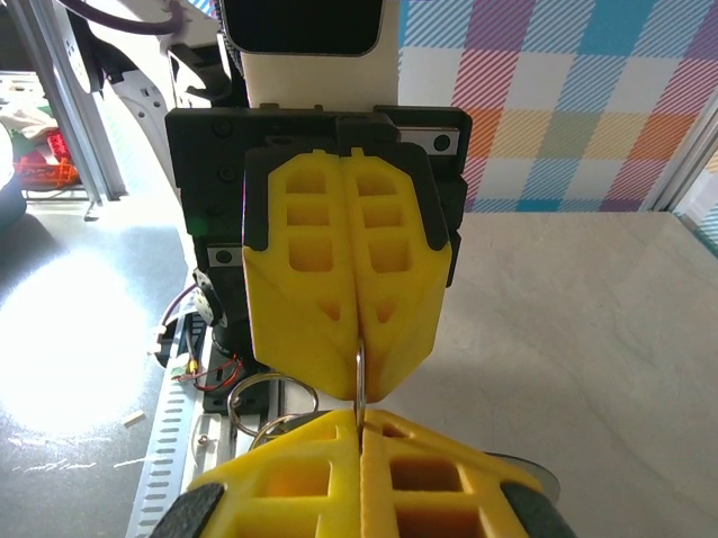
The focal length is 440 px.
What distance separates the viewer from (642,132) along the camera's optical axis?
2.514 feet

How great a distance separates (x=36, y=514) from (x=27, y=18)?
0.558m

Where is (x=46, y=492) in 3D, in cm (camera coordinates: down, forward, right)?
(20.6, 40.0, -28.8)

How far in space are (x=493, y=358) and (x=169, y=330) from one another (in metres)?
0.405

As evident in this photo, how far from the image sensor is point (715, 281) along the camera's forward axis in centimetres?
69.3

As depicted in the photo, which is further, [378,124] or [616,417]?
[616,417]

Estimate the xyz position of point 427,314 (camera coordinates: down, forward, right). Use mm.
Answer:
(10, 101, 15)

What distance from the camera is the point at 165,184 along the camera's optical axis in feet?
1.396

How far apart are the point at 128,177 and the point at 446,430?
0.618m

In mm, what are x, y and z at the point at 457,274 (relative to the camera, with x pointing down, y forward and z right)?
(8, 658, 146)

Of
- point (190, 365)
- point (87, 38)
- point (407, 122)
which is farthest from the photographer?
point (190, 365)

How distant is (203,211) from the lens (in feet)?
0.482

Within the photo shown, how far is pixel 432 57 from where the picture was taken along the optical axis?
0.637 m

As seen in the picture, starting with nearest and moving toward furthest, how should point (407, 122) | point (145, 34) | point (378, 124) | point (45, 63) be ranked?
point (378, 124) → point (407, 122) → point (145, 34) → point (45, 63)

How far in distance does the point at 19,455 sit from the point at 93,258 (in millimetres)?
282

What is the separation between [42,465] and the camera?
1.366 feet

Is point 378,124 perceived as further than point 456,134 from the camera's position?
No

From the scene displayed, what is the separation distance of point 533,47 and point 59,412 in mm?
765

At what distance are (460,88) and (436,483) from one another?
0.690m

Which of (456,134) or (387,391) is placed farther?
(456,134)

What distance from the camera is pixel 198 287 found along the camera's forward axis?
431 mm

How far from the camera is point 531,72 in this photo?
670 millimetres

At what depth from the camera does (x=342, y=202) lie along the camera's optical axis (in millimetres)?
112
